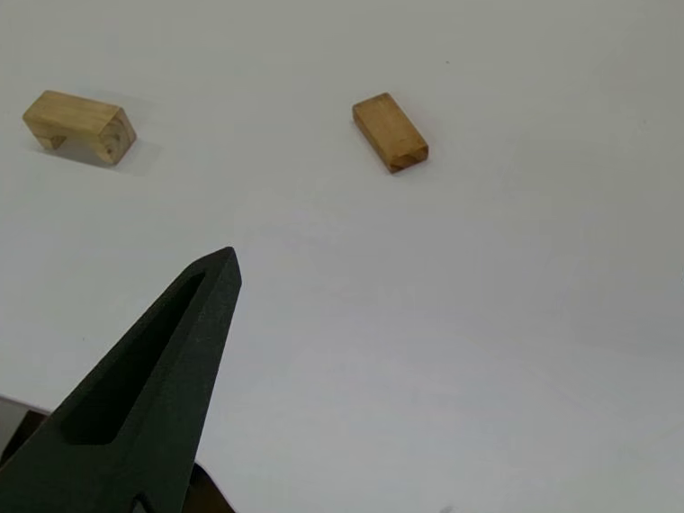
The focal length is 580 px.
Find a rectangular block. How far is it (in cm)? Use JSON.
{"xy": [396, 141], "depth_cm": 36.7}
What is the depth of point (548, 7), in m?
0.464
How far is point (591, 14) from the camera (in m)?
0.459
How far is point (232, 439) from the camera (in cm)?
28.2
